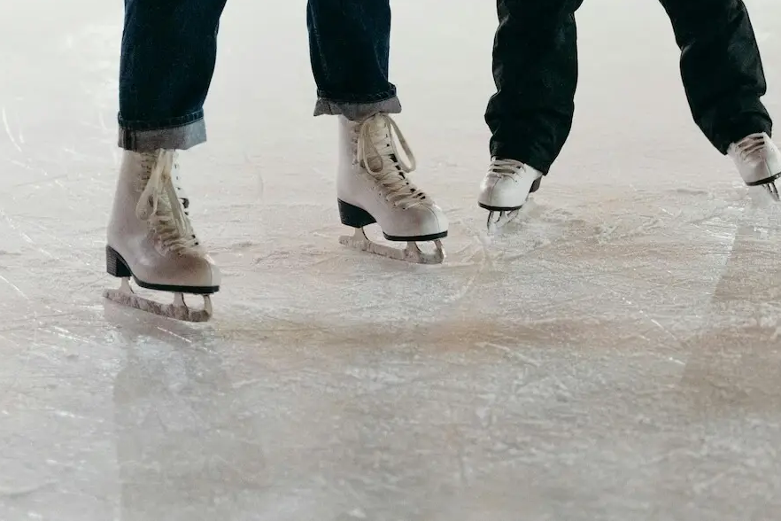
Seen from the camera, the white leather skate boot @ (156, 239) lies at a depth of 9 ft.
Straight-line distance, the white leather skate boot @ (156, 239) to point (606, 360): 2 ft.
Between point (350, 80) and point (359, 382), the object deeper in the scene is point (350, 80).
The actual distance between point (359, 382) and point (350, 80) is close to 2 ft.
